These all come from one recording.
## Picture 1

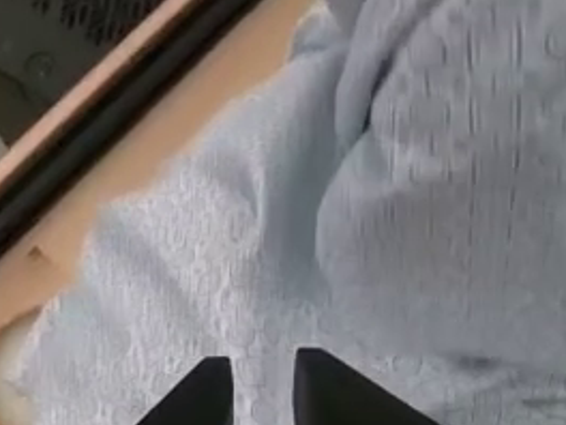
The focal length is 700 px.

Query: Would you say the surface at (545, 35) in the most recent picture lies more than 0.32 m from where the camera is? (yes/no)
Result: no
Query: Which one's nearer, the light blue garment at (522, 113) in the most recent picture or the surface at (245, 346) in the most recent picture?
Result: the light blue garment at (522, 113) in the most recent picture
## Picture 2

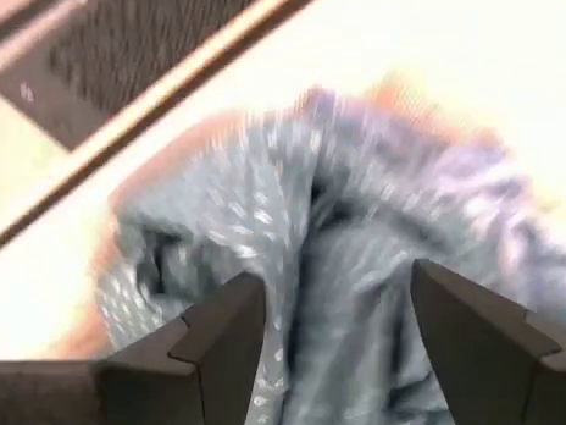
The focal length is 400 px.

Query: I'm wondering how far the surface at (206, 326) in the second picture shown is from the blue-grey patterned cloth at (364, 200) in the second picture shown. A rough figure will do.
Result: 0.24 m
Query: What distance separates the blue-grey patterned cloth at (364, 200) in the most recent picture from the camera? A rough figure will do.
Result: 0.30 m
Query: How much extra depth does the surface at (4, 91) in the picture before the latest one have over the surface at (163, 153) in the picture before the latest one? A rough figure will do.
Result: 0.22 m
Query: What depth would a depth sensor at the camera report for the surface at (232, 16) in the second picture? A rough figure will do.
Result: 0.43 m
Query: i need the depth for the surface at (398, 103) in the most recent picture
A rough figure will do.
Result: 0.40 m
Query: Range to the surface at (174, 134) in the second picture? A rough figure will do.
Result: 0.39 m
